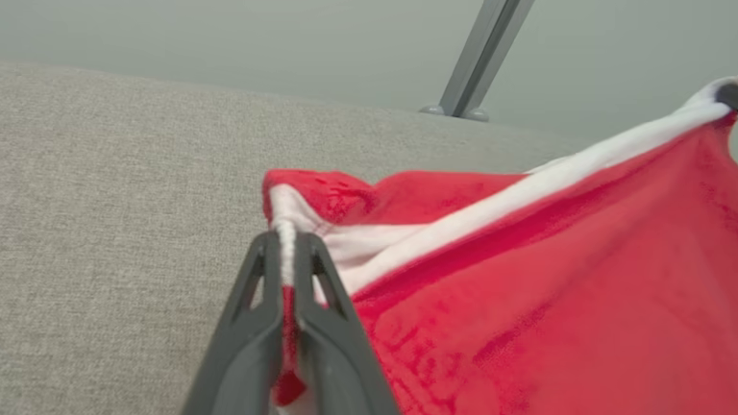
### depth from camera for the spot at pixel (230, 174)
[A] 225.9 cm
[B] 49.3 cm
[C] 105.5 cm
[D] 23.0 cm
D

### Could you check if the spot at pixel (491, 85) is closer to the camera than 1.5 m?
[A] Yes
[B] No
A

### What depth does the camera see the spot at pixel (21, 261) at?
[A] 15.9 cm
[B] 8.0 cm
A

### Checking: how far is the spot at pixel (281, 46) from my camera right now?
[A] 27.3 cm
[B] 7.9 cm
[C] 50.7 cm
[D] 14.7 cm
C

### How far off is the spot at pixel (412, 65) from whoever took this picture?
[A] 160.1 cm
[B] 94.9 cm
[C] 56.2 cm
C

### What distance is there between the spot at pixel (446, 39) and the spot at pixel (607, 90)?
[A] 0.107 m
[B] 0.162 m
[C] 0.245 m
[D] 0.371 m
C

